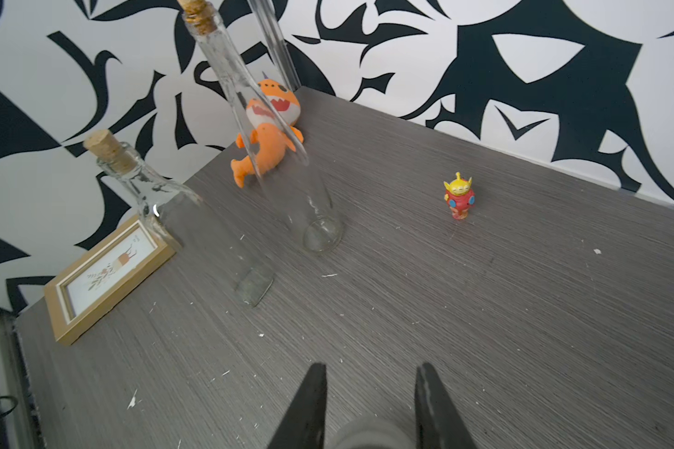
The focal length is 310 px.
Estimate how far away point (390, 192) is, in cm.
52.5
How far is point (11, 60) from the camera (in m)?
0.470
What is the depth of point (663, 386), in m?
0.300
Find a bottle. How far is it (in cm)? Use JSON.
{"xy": [177, 215], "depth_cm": 31.9}
